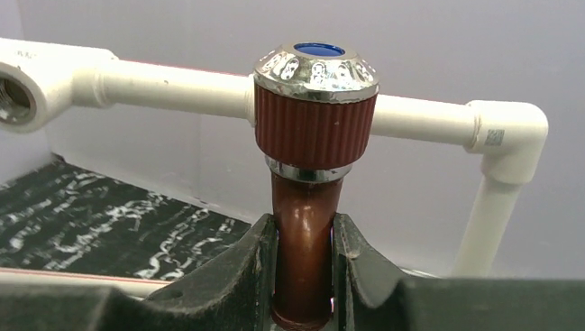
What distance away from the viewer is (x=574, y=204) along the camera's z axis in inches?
21.67

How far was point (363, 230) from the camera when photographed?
0.697 metres

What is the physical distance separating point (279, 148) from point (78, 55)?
169 millimetres

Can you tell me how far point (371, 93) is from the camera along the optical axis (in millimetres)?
105

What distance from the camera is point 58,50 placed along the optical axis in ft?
0.731

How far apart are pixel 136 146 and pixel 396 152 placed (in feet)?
1.714

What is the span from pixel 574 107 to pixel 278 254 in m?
0.552

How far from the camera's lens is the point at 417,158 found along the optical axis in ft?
2.010

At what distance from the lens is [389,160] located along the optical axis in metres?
0.631

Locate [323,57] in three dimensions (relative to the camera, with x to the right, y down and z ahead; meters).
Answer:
(0.009, -0.029, 0.106)

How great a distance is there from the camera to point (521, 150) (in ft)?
0.723

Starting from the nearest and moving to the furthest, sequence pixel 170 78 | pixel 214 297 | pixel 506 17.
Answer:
pixel 214 297, pixel 170 78, pixel 506 17

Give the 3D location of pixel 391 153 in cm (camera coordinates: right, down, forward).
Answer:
(16.2, -1.9, 62.6)

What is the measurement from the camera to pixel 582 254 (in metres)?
0.574

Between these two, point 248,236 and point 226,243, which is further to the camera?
point 226,243

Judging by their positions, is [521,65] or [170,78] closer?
[170,78]

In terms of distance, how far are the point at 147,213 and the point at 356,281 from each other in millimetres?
739

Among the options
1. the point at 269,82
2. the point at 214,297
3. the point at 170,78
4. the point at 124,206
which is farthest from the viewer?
the point at 124,206

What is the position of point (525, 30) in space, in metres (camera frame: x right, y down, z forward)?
(0.307, -0.178, 0.491)

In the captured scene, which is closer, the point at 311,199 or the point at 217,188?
the point at 311,199

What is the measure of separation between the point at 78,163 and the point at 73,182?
0.093 metres

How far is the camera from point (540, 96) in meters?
0.514

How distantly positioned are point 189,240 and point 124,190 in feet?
0.707
